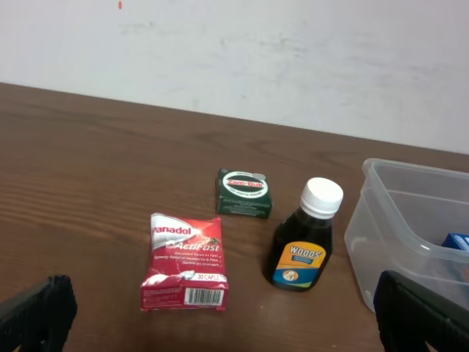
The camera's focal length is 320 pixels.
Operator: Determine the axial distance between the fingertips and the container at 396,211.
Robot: 148 mm
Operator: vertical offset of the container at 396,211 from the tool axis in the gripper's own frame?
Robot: Down by 67 mm
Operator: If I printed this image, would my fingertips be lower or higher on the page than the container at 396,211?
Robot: Lower
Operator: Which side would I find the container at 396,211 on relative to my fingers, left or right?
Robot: Right
